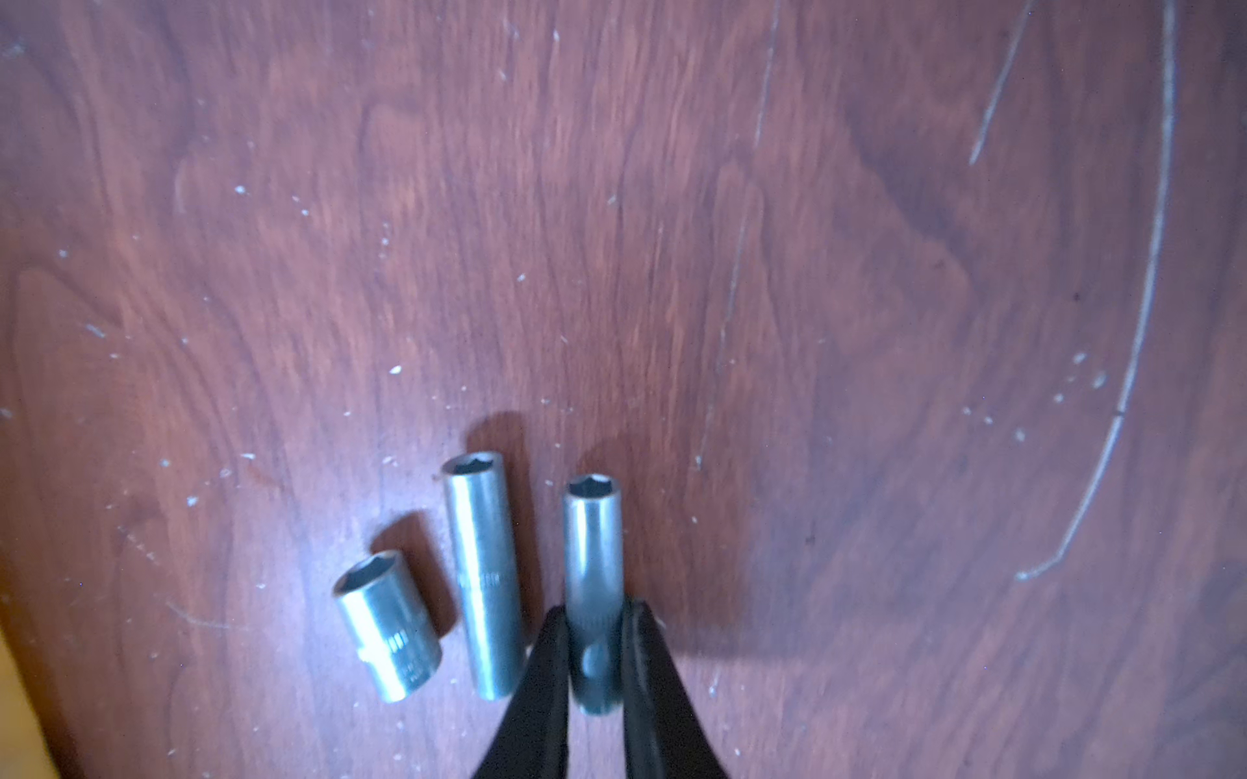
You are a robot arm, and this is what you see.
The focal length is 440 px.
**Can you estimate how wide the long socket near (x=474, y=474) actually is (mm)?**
11 millimetres

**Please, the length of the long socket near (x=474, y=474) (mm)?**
46 millimetres

